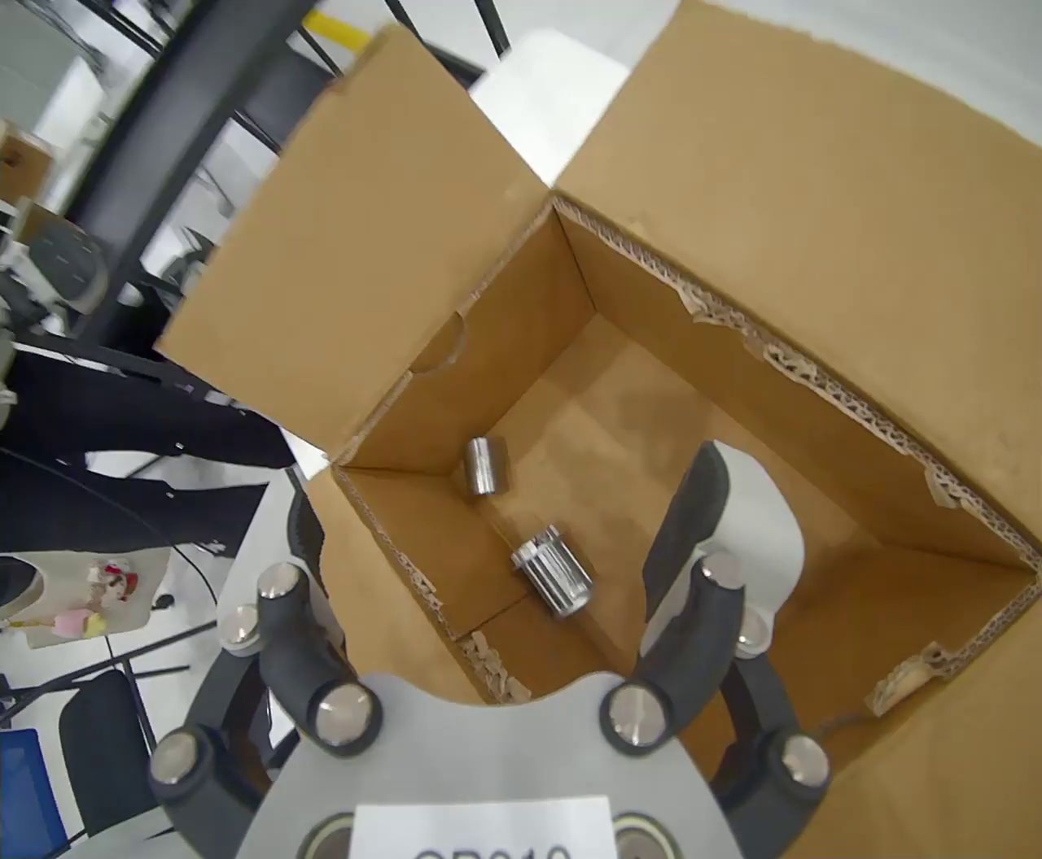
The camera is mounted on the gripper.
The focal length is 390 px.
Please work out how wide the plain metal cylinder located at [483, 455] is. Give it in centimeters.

3.8 centimeters

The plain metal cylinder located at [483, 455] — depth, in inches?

14.6 inches

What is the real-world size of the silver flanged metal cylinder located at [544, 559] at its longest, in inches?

2.6 inches

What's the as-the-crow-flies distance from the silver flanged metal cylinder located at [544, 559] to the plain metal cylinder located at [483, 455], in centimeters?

10.9 centimeters

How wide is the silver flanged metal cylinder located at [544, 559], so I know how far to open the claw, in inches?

1.6 inches

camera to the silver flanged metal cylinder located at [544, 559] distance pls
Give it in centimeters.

31.8 centimeters

